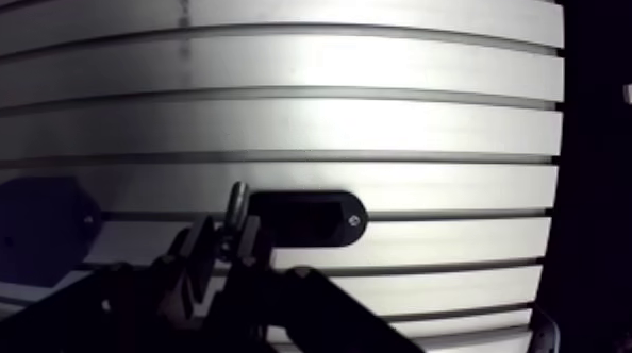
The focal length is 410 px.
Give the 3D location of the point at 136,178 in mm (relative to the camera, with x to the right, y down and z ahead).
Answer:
(-148, 0, 315)

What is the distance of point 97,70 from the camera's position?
0.961 ft

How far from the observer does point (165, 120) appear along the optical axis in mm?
307

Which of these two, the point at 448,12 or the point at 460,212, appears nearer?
the point at 448,12

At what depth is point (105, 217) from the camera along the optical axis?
0.325 metres

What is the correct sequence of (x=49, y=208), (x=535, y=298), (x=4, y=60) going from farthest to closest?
1. (x=535, y=298)
2. (x=4, y=60)
3. (x=49, y=208)

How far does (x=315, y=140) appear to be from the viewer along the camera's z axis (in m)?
0.316

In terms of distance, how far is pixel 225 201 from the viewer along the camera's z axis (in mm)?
323

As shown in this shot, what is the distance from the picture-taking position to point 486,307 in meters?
0.363

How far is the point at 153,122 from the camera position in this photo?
1.005ft

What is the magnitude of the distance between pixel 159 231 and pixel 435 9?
0.294 m

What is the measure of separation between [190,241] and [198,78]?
189 millimetres

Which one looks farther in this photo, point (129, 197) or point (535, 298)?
point (535, 298)

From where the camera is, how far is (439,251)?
0.343m

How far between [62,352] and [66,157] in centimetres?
26.9

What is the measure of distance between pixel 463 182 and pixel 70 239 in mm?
335

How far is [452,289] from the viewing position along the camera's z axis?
352mm

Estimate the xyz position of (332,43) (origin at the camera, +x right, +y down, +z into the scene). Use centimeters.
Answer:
(1.3, -10.2, 30.1)

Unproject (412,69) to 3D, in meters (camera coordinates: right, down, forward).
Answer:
(0.076, -0.084, 0.308)

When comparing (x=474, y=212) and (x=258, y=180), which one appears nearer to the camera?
(x=258, y=180)

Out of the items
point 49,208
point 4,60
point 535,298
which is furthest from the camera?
point 535,298

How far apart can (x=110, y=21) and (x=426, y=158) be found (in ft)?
0.936

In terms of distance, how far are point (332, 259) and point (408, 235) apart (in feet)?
0.221
